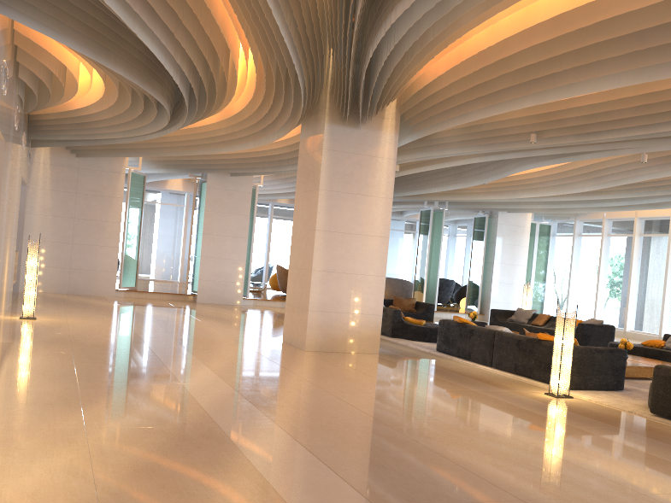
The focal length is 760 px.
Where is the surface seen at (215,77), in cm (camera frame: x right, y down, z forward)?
(-165, -240, 1069)

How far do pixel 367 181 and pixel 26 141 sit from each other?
865 centimetres

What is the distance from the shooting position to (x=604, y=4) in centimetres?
694

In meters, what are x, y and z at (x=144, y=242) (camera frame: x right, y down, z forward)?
(-6.87, -0.29, 27.69)

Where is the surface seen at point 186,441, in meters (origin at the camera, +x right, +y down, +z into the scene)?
(-1.07, 1.38, 5.49)

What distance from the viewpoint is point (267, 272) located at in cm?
2905

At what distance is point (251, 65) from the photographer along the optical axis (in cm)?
1278

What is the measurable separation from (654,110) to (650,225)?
41.5ft

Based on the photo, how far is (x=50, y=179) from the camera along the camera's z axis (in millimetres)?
19674

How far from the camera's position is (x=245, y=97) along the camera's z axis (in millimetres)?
13140

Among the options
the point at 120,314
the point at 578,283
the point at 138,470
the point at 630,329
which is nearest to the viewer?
the point at 138,470

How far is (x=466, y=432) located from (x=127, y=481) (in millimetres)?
3186

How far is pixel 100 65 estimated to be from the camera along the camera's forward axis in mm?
10452

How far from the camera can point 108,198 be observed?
66.1 feet

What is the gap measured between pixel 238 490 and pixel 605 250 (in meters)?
20.4

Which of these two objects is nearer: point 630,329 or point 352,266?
point 352,266

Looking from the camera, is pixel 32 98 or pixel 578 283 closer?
pixel 32 98

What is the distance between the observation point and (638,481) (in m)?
5.35

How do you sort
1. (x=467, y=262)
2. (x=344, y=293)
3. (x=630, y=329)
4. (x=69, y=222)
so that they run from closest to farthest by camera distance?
(x=344, y=293)
(x=69, y=222)
(x=630, y=329)
(x=467, y=262)

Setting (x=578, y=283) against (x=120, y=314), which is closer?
(x=120, y=314)

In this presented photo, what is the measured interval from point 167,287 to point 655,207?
14.3 metres

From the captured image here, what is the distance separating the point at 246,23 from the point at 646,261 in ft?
54.1

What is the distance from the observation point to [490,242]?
24195 millimetres
